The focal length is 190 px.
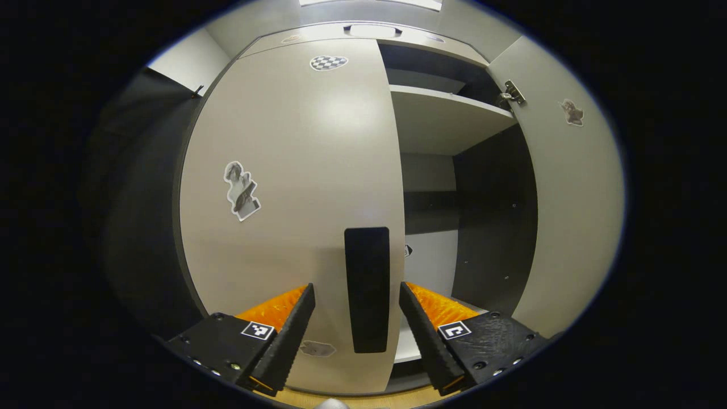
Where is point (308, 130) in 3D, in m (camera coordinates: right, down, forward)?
(-0.049, -0.080, 0.150)

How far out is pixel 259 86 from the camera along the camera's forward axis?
0.486 feet

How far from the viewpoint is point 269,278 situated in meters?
0.142

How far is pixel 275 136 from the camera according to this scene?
0.483ft

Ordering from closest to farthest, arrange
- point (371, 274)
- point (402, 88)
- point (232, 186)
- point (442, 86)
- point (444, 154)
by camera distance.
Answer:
point (371, 274)
point (232, 186)
point (402, 88)
point (442, 86)
point (444, 154)

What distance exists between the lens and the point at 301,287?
0.453 feet

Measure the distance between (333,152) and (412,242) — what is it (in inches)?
14.60

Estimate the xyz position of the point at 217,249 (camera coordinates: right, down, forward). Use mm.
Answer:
(-147, 49, 138)

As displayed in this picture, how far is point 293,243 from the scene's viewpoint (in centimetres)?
14.5

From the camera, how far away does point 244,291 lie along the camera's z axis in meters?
0.139

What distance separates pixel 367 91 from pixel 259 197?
0.162m

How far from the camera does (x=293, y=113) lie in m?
0.149

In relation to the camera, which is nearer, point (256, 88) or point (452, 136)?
point (256, 88)

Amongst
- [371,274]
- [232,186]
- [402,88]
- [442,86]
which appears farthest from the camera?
[442,86]

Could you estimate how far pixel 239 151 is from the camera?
0.472 ft

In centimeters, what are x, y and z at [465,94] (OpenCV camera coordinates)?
(24.8, -30.5, 30.0)

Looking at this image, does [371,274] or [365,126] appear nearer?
[371,274]

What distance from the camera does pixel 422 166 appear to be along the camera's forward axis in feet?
1.488

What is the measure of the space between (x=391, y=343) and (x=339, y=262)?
12.6 cm

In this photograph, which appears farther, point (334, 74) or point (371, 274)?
point (334, 74)

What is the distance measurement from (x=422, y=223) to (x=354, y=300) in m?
0.374

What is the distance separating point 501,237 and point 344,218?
32.3 cm

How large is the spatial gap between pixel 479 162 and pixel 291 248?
41.3 cm
